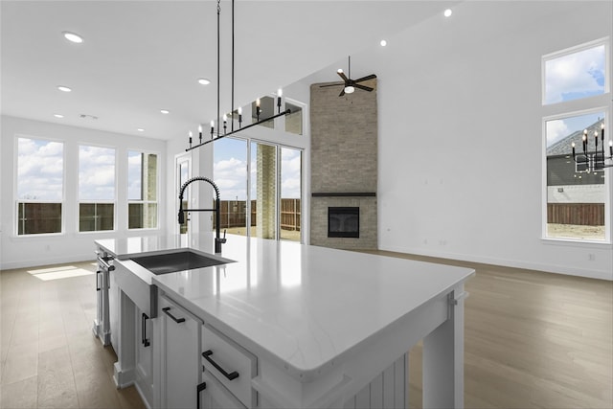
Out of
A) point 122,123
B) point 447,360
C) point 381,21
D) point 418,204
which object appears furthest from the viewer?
point 418,204

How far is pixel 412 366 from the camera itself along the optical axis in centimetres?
218

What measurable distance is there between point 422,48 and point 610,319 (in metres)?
5.38

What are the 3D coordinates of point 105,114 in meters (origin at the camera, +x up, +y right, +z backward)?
(1.59, -3.54, -5.12)

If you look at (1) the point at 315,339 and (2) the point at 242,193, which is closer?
(1) the point at 315,339

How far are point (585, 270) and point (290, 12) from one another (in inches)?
233

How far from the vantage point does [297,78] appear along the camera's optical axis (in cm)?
371

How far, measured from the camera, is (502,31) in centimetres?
551

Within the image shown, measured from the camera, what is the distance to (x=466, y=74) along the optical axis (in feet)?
20.2

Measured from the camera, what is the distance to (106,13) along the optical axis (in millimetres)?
2500

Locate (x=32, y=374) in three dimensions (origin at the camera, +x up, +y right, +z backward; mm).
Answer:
(-1217, -1970, -2088)

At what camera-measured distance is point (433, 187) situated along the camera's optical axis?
6.66 metres

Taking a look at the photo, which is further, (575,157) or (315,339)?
(575,157)

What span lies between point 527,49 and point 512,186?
255 cm

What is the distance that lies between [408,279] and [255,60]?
304 cm

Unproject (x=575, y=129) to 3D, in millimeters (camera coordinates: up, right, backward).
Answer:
(1307, 4699, -5086)

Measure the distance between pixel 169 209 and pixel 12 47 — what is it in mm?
4270

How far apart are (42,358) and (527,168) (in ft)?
23.4

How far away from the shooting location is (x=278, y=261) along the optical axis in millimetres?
1582

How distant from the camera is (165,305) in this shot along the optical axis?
1.21 metres

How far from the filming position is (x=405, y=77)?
7141mm

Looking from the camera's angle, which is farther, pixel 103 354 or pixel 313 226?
pixel 313 226

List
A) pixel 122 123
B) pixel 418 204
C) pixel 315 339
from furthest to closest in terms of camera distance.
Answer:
pixel 418 204 > pixel 122 123 > pixel 315 339
